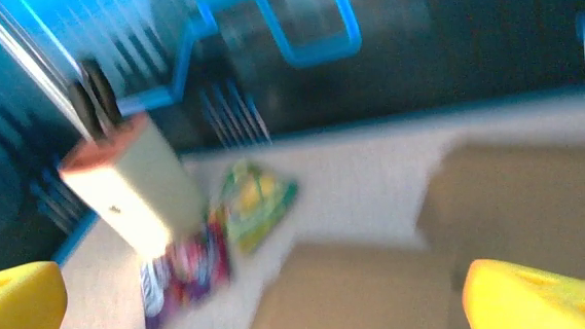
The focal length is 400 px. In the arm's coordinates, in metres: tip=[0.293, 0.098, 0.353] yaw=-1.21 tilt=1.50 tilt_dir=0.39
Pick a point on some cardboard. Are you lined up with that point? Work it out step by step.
Cardboard: at (345, 308)
Where the gripper would land, going straight down: below the image
Gap right in the image ≈ -0.058 m
Gap up in the image ≈ 0.224 m
Image right, in the arm's axes = (cos(yaw), sin(yaw)) = (cos(-1.21), sin(-1.21)) = (0.353, -0.936)
Image up, in the arm's axes = (-sin(yaw), cos(yaw)) = (0.936, 0.353)
Move = gap right × image right + gap up × image up = -0.058 × (0.353, -0.936) + 0.224 × (0.936, 0.353) = (0.189, 0.133) m
Target = tip + move = (0.293, 0.098) + (0.189, 0.133) = (0.482, 0.231) m
Distance to move = √(0.189² + 0.133²) = 0.231 m
Lined up (within 0.02 m)? 0.231 ≥ 0.02, so no
